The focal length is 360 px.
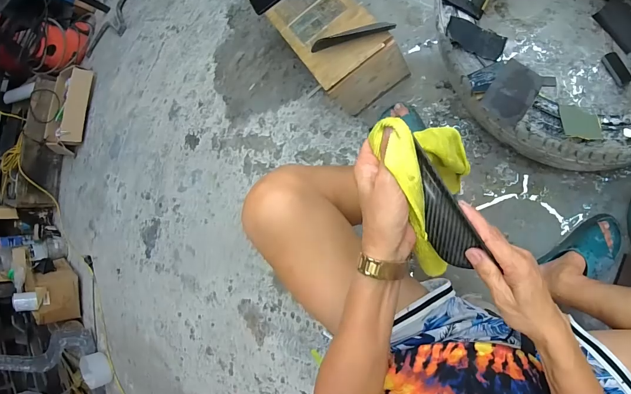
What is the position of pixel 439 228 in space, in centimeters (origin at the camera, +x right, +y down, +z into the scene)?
(12.4, 3.2, 34.8)

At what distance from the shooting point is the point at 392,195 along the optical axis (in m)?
0.323

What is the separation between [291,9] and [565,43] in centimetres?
65.8

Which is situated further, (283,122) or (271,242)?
(283,122)

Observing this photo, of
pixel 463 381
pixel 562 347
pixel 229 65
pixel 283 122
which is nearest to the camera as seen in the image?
pixel 562 347

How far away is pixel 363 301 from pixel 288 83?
765mm

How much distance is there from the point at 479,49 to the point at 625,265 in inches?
21.78

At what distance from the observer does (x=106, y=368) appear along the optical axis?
1259mm

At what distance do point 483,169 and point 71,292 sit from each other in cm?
173.3

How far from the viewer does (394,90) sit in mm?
849

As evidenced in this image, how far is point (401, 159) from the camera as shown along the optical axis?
322mm

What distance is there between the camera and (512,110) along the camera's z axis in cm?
51.2

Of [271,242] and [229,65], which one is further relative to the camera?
[229,65]

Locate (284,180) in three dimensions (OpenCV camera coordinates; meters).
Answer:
(-0.038, -0.021, 0.452)

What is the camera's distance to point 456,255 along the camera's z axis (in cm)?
34.1

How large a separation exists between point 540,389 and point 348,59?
0.665 meters

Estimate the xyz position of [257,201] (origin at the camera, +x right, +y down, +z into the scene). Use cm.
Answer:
(-7.0, 0.5, 43.5)

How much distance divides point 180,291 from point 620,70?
1383mm

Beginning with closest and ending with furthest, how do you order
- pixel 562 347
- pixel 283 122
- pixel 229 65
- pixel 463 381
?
1. pixel 562 347
2. pixel 463 381
3. pixel 283 122
4. pixel 229 65

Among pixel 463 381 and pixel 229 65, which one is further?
pixel 229 65

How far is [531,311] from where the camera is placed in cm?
28.9

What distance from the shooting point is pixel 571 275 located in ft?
1.742

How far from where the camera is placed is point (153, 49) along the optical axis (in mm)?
1239
